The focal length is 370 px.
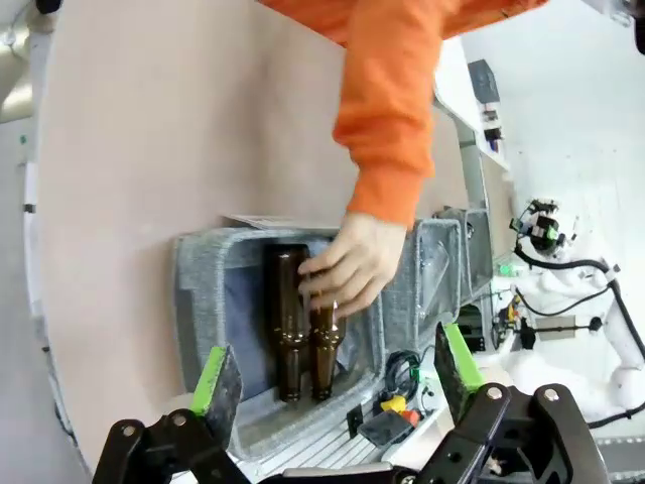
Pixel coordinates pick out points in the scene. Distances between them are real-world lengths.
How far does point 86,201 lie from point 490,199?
1.994m

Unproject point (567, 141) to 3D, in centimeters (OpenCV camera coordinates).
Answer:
(217.2, -93.7, 263.4)

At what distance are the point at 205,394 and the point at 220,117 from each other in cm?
36.8

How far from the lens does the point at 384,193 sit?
0.369 metres

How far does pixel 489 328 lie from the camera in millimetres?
1913

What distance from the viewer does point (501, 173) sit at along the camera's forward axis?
2198 millimetres

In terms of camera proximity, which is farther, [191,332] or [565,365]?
[565,365]

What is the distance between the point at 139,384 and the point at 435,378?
914 mm

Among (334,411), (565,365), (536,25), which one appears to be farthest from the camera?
(565,365)

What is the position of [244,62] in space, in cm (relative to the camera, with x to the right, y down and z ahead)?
(-10.4, -24.6, 43.6)

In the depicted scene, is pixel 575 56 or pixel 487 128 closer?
pixel 487 128

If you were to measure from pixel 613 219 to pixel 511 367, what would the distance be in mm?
2573

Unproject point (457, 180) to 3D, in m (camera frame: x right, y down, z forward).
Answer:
(0.427, -0.211, 1.097)

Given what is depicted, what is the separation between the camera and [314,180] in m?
0.535

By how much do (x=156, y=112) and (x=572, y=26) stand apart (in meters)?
3.249

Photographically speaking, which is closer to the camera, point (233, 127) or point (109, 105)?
point (109, 105)

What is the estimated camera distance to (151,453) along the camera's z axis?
8.1cm

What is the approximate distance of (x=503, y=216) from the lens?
2132mm

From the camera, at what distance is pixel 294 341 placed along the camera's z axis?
41.2 cm

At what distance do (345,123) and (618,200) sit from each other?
3210mm

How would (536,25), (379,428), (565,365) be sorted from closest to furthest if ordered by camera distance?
(379,428) < (536,25) < (565,365)

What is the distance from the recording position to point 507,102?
9.712 ft

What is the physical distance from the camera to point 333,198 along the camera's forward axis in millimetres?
565
